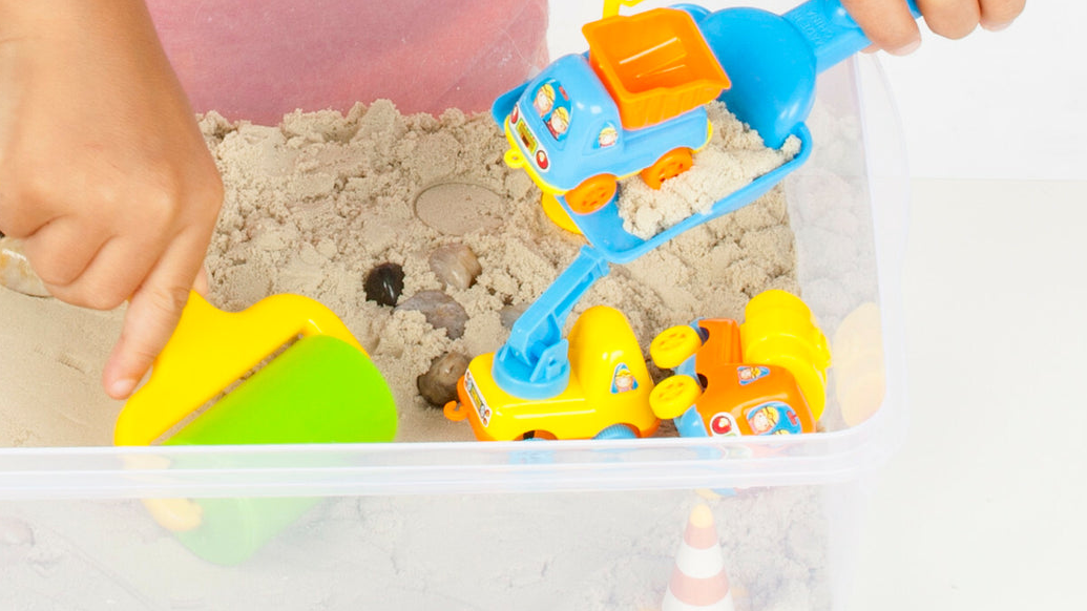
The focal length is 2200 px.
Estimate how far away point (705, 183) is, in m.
0.75
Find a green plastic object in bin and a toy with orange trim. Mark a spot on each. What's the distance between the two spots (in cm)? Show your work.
Green plastic object in bin: pixel (257, 408), depth ≈ 76.4 cm
Toy with orange trim: pixel (614, 109), depth ≈ 71.6 cm
Offset across the image ≈ 15.8 cm
Depth offset = 76.4 - 71.6 = 4.8 cm
Total distance = √(offset across the image² + depth offset²) = √(15.8² + 4.8²) = 16.5 cm
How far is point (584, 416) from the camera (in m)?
0.79
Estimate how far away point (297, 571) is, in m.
0.74
